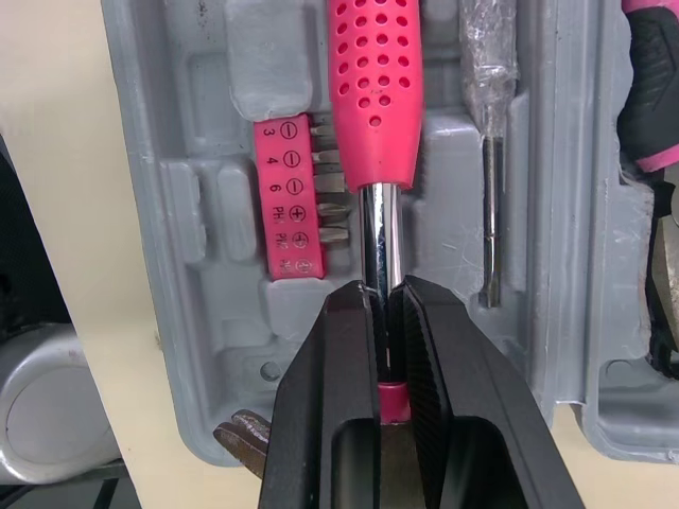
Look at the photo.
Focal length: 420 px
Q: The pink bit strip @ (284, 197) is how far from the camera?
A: 4.7in.
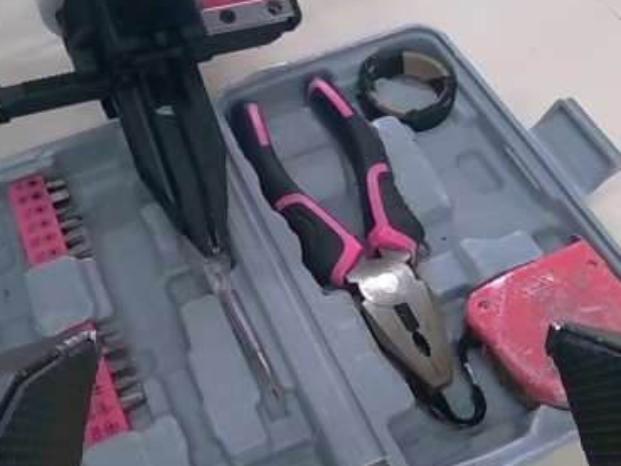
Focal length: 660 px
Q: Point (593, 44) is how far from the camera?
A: 14.0in.
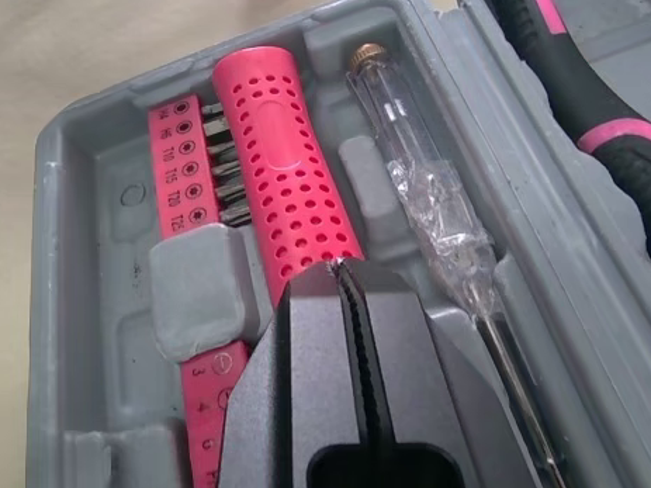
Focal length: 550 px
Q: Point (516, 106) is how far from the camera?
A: 5.2in.
